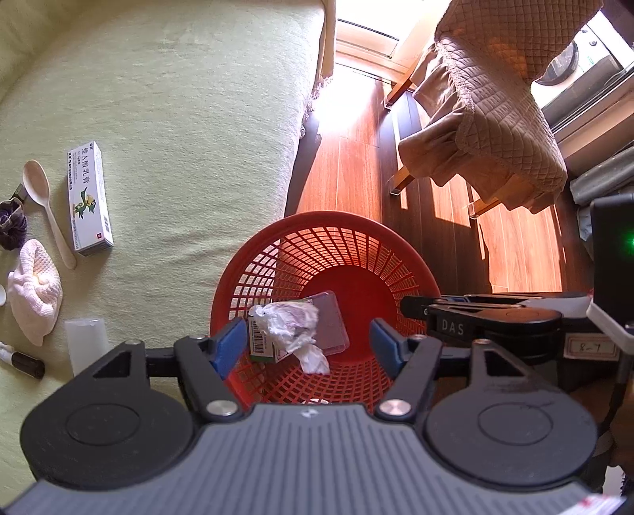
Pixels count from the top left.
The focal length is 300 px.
depth from camera for the spot at (551, 220)
A: 42.7 in
B: 24.5 in
Answer: A
I'd like to know the distance between the spot at (382, 62) and the spot at (115, 313).
A: 24.2 in
B: 50.3 in
Answer: B
Which is farther from the spot the photo was taken from, the spot at (138, 222) or the spot at (402, 13)?
A: the spot at (138, 222)
B: the spot at (402, 13)
Answer: B
Range to the spot at (115, 313)?
A: 17.8 in
B: 9.9 in
Answer: B
How far is the spot at (448, 206) from me, looking through this camera?
A: 37.0 in
B: 63.3 in
Answer: A
How distant is the spot at (138, 222) from the spot at (73, 368)?
A: 3.3 in
B: 6.9 in
Answer: B
Give me the depth of the spot at (382, 62).
A: 40.4 in
B: 121.3 in
C: 70.0 in
D: 23.3 in
Answer: A
camera to the spot at (73, 368) distance pls
A: 4.0 in
B: 8.3 in
C: 1.9 in
Answer: B
